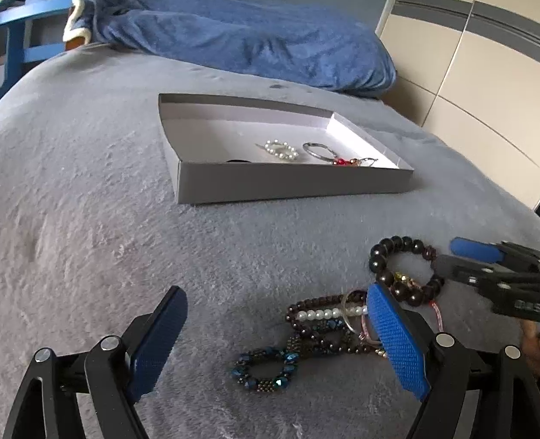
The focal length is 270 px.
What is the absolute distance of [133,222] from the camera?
168 millimetres

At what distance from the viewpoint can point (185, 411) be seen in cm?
8.8

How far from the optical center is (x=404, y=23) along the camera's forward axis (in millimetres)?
1409

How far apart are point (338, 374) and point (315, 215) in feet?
0.459

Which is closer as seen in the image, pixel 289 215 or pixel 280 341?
pixel 280 341

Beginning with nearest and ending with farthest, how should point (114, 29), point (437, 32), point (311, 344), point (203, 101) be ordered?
1. point (311, 344)
2. point (203, 101)
3. point (114, 29)
4. point (437, 32)

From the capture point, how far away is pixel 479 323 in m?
0.167

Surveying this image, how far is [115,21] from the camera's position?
0.627 meters

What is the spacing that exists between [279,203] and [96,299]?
16.2 centimetres

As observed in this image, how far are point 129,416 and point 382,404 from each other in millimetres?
125

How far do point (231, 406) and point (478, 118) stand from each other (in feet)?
5.342

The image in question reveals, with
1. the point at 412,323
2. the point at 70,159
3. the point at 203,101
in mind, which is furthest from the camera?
the point at 203,101

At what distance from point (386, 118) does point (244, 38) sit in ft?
1.963

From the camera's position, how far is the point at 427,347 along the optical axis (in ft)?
0.215

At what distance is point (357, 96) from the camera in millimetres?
1034

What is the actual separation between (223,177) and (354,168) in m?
0.130

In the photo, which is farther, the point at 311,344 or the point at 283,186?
the point at 283,186

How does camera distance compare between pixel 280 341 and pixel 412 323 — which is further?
pixel 280 341

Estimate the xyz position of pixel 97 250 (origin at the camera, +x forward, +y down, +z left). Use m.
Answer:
(0.141, 0.019, 0.108)

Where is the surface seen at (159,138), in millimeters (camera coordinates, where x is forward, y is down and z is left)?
(269, -91, 124)

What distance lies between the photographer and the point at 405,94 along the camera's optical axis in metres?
1.539

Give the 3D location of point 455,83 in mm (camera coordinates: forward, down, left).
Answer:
(1142, -817, -1104)

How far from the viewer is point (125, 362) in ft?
0.204
